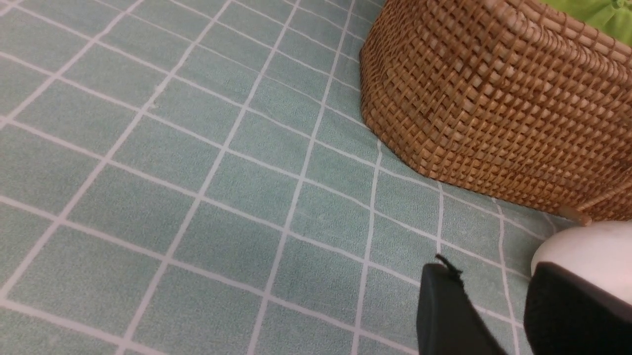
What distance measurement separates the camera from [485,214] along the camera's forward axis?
316 mm

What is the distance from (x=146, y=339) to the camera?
17.8 centimetres

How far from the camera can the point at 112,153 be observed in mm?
228

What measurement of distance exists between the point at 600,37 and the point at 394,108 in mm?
123

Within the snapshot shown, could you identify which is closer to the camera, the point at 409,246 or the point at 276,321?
the point at 276,321

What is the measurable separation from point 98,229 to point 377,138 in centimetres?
19.6

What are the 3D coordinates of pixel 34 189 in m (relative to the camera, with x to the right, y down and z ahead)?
(-0.127, 0.003, 0.200)

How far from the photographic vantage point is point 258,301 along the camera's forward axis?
0.677 ft

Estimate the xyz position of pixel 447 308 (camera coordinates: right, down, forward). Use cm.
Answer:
(2.6, 2.5, 8.9)

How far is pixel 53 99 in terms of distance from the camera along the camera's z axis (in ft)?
0.770

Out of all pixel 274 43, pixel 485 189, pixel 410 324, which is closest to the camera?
pixel 410 324

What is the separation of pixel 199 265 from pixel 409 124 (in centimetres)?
16.9

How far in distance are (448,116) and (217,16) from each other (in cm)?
19.2

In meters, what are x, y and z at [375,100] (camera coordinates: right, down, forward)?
(0.041, -0.059, 0.321)

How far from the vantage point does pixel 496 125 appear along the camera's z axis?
28.1cm

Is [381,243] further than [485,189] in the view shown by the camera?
No

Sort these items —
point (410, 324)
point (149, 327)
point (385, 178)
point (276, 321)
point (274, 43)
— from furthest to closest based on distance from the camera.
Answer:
point (274, 43)
point (385, 178)
point (410, 324)
point (276, 321)
point (149, 327)

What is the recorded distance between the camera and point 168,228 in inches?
8.38

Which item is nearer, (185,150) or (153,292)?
(153,292)

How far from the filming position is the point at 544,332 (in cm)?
10.9

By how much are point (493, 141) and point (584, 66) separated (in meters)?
0.066

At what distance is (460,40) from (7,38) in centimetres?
25.8

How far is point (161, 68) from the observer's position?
282 mm
